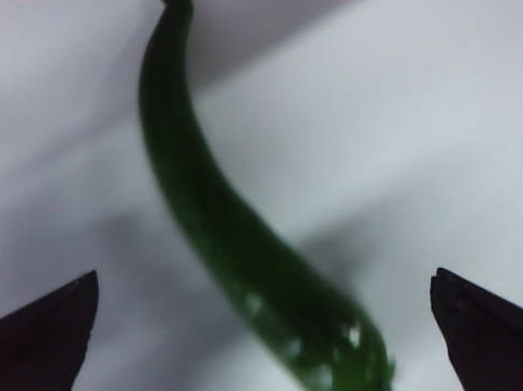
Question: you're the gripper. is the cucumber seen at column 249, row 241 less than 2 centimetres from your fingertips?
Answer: no

